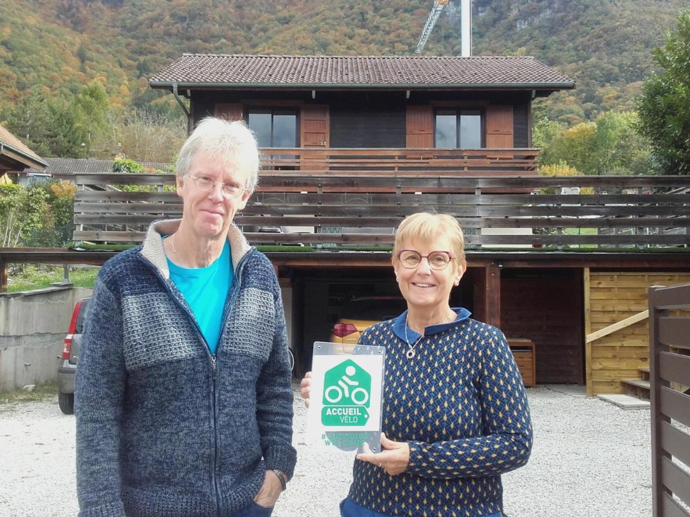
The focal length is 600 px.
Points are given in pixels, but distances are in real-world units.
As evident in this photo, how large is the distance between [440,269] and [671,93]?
1421 centimetres

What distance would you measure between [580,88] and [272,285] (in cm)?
5432

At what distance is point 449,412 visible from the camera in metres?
1.67

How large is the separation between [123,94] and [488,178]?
56.6m

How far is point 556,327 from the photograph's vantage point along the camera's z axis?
11.0 meters

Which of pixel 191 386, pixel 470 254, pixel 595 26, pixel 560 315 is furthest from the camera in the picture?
pixel 595 26

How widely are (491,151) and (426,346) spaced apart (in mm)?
14834

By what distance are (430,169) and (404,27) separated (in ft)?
157

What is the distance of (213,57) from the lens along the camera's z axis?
19.8 metres

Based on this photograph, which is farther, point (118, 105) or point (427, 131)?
point (118, 105)

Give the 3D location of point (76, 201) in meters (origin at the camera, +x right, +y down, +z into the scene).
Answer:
(-4.25, -0.91, 9.53)

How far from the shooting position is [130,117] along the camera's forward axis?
53.3m

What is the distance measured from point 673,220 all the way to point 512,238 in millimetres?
2589

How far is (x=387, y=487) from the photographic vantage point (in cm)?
173

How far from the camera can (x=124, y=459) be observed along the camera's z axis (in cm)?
168

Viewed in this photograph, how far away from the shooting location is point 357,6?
65.9 m

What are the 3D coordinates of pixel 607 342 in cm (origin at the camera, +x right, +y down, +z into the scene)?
(389, 124, 892)

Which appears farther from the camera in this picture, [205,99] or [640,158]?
[640,158]

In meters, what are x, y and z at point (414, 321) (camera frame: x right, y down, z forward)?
(0.21, 0.19, 1.84)

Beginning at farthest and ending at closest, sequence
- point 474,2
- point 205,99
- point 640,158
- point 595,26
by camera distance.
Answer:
point 474,2
point 595,26
point 640,158
point 205,99

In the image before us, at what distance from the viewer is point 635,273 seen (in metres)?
9.00

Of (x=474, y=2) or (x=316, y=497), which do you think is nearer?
(x=316, y=497)

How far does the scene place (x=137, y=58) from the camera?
6072 centimetres
